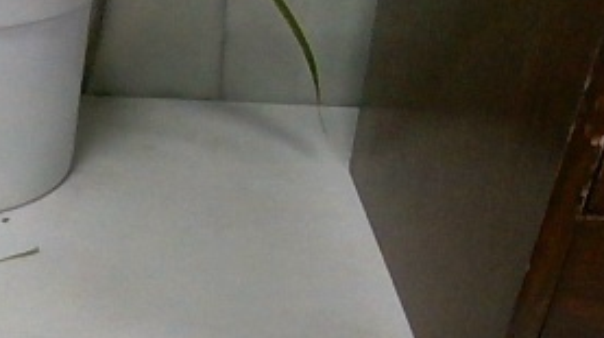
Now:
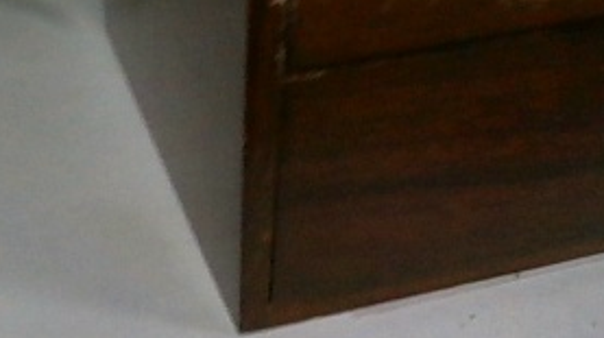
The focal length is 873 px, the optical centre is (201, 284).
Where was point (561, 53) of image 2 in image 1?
out of view
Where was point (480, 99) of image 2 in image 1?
out of view
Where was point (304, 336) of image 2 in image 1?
out of view
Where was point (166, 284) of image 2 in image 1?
out of view
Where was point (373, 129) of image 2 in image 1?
out of view
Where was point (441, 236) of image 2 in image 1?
out of view
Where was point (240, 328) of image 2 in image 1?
out of view
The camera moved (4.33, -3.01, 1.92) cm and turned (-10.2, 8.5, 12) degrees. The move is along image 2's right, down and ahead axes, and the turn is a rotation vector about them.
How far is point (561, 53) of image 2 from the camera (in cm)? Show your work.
Same point in image 1: out of view, so can't triangulate
Depth ≈ 28.3 cm
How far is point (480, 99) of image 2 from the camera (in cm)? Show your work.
Same point in image 1: out of view, so can't triangulate
Depth ≈ 28.6 cm
